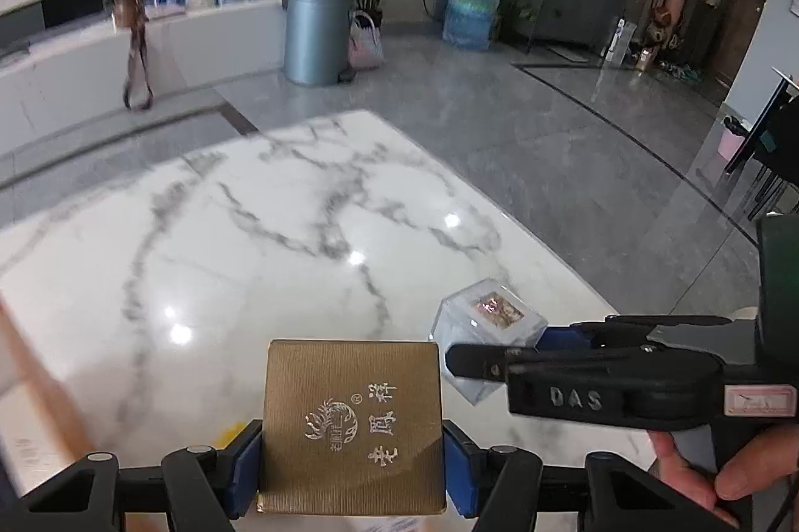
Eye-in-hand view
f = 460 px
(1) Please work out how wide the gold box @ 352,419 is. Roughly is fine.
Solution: about 6 cm
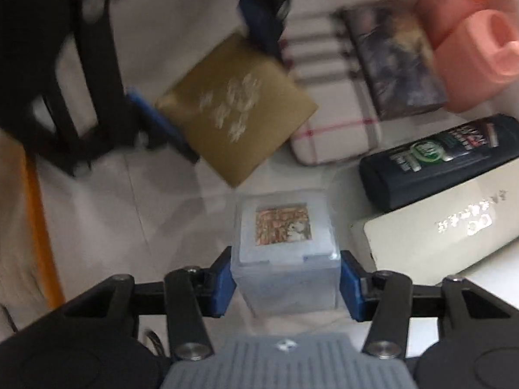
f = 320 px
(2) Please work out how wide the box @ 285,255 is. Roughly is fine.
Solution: about 4 cm
